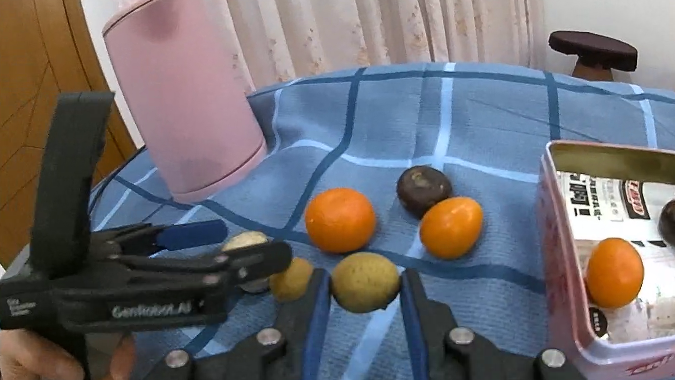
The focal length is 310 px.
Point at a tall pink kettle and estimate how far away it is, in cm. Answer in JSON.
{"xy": [183, 93], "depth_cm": 25.3}
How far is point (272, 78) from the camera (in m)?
1.00
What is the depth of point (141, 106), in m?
0.25
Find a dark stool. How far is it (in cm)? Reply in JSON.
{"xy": [592, 50], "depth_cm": 125.3}
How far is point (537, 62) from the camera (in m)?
1.95
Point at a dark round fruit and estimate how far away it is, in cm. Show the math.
Location: (423, 184)
Endpoints: (401, 203), (442, 172)
Size in pixels = √((442 - 401)² + (203 - 172)²) = 51 px
True size ≈ 3.8 cm
Depth = focal length · true size / size in pixels = 310 · 3.8 / 51 = 23.1 cm
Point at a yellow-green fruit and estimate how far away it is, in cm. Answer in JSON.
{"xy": [365, 282], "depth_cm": 10.8}
